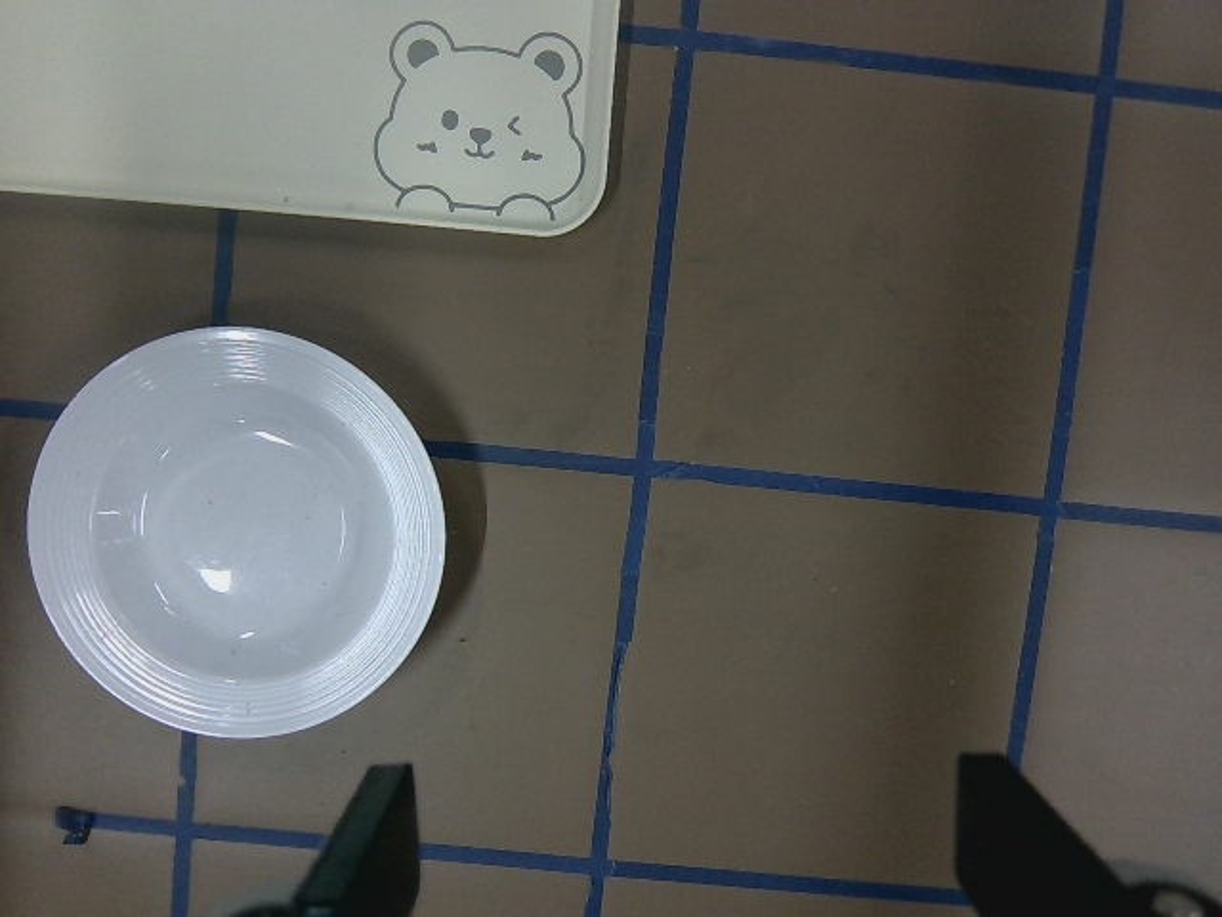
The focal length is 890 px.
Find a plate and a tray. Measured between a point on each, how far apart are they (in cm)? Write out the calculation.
Plate: pixel (239, 524), depth ≈ 50.4 cm
Tray: pixel (434, 113), depth ≈ 49.0 cm
Gap across the image ≈ 25.4 cm
Depth gap = 50.4 - 49.0 = 1.4 cm
Total distance = √(gap across the image² + depth gap²) = √(25.4² + 1.4²) = 25.4 cm
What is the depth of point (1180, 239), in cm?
50.5
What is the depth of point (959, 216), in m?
0.50
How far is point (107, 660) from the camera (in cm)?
48.5
